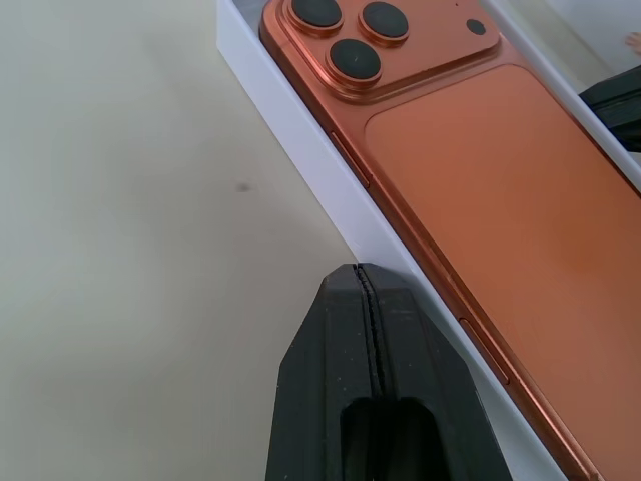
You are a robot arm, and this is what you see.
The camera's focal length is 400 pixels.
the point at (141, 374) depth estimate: 8.3 cm.
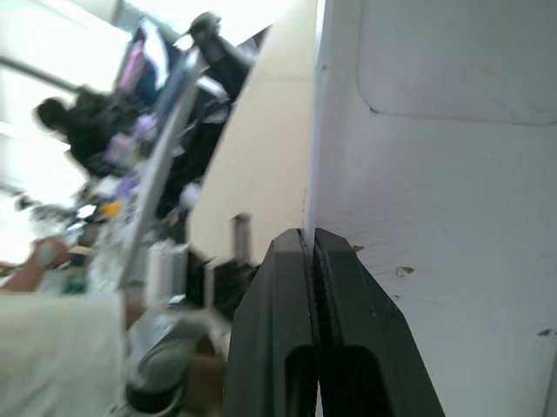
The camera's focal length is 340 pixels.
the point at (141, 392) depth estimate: 37.7 cm.
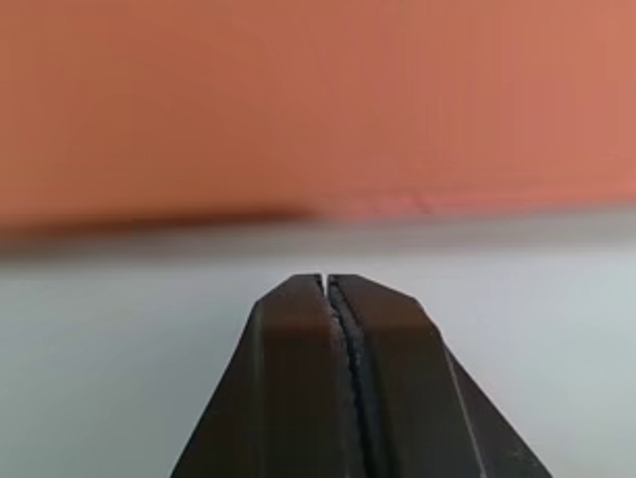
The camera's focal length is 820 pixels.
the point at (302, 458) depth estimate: 6.4 cm.
